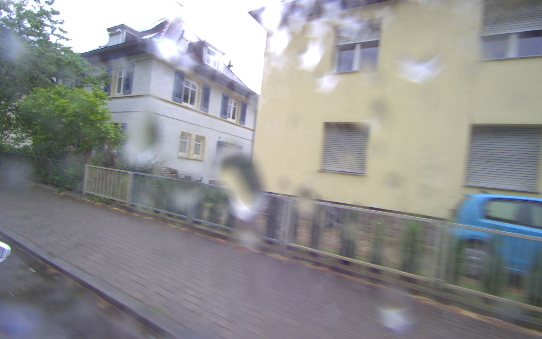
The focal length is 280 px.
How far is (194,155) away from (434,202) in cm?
1257

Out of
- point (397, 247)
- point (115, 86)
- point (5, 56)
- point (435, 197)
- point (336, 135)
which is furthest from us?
point (115, 86)

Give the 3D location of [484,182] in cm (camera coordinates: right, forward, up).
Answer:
(532, 697, -13)

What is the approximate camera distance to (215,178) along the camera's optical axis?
57.9 ft

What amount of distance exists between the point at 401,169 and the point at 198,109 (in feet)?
38.8

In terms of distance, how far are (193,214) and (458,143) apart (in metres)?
6.69

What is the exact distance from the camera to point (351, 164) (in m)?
8.63

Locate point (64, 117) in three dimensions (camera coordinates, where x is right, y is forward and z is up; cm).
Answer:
(-671, 900, 186)

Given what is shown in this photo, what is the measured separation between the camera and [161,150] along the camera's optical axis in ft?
46.4

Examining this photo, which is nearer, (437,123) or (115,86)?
(437,123)

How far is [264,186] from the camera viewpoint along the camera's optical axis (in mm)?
9744

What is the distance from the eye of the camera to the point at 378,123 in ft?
26.1

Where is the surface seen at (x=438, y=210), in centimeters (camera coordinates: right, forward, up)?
(429, 718, -82)

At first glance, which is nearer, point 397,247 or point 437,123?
point 397,247

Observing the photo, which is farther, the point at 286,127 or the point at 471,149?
the point at 286,127

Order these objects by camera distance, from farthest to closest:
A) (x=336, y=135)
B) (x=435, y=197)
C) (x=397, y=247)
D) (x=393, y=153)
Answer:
(x=336, y=135)
(x=393, y=153)
(x=435, y=197)
(x=397, y=247)

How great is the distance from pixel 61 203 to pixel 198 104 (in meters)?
9.98

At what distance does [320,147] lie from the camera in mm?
8811

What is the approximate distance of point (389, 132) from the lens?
7.81 meters

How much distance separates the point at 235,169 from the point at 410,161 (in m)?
13.4

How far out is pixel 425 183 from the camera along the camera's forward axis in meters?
7.35

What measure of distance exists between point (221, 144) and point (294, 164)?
377 inches

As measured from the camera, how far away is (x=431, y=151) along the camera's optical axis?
7.31 m
